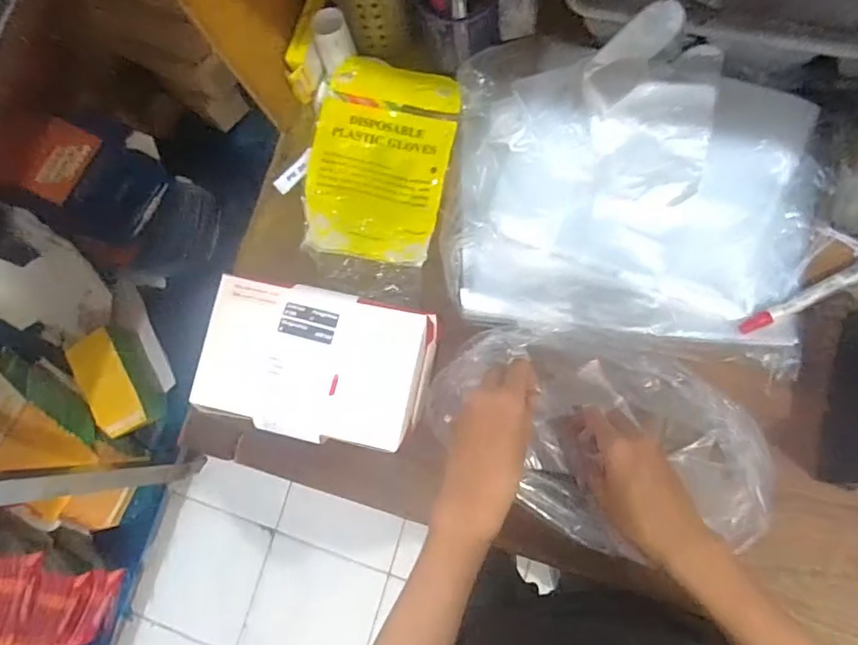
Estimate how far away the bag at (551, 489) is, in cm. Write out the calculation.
Edges: (471, 338), (753, 543)
Actual size ~ 30.3 cm
Size in pixels = sqrt((753 - 471)**2 + (543 - 338)**2) = 349 px
Focal length ~ 550 px
Depth = focal length * actual size / size in pixels = 550 * 30.3 / 349 = 47.8 cm
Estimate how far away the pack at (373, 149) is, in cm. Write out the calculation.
Edges: (397, 67), (355, 258)
Actual size ~ 20.6 cm
Size in pixels = sqrt((397 - 355)**2 + (258 - 67)**2) = 196 px
Depth = focal length * actual size / size in pixels = 550 * 20.6 / 196 = 57.8 cm
